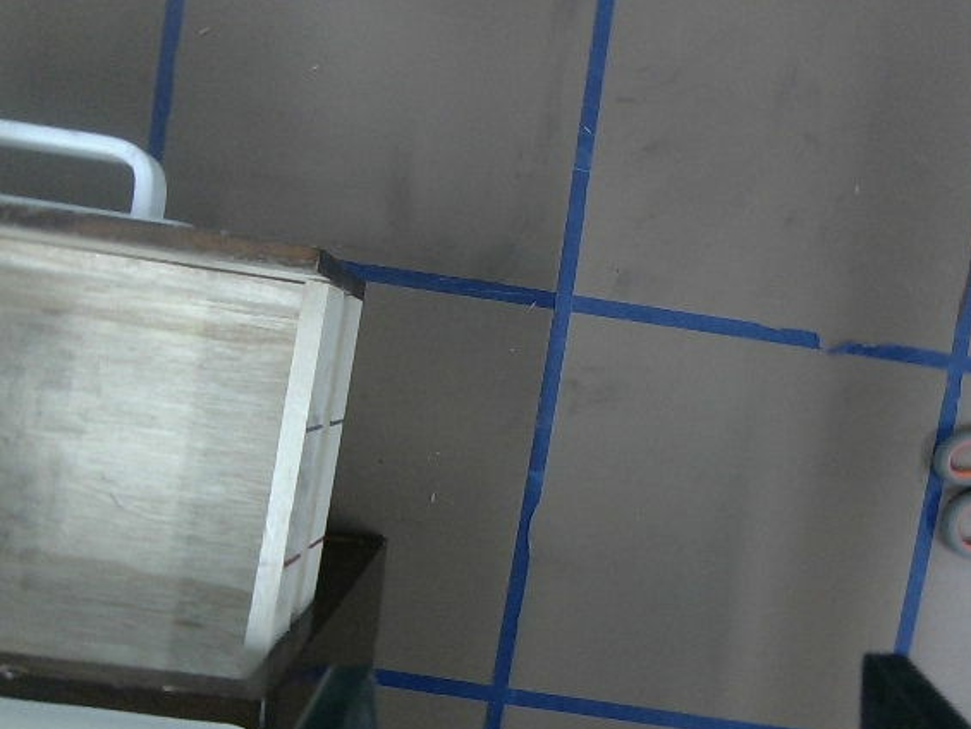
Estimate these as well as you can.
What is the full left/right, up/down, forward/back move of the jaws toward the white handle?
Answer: left 22.1 cm / up 13.9 cm / forward 16.1 cm
